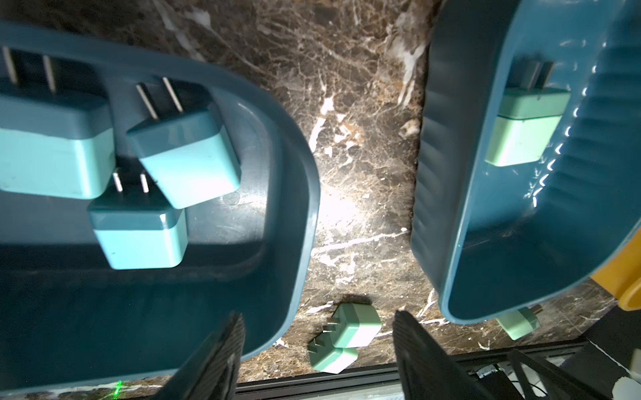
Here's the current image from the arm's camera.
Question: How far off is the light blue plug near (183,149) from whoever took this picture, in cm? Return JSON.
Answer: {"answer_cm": 11.1}

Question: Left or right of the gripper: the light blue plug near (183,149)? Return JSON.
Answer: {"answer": "left"}

